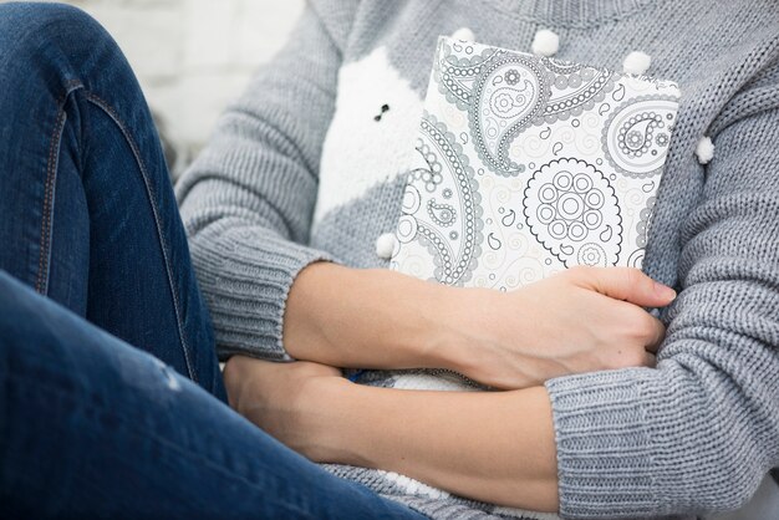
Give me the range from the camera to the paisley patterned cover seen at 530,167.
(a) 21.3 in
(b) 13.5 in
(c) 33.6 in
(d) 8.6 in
c
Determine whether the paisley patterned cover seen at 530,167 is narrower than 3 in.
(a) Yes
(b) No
b
